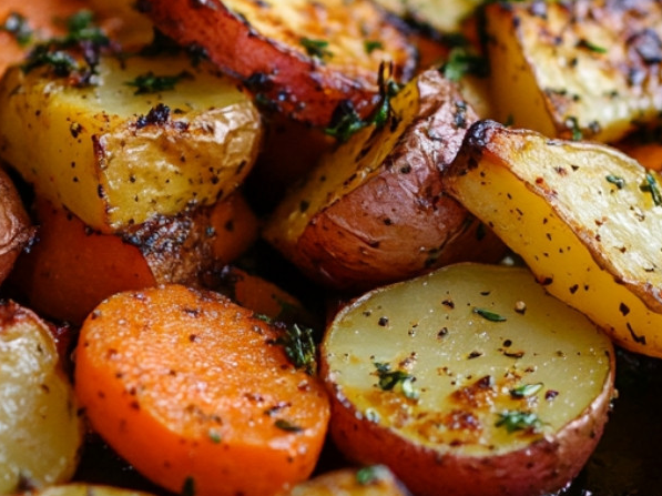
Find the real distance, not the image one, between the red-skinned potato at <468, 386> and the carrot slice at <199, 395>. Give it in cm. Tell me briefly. Around 4.0 centimetres.
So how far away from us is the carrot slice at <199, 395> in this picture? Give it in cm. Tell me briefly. About 28.5 centimetres.
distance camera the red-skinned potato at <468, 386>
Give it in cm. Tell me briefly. I'd say 28.9 centimetres.
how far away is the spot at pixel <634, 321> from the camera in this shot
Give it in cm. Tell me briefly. Around 29.5 centimetres.
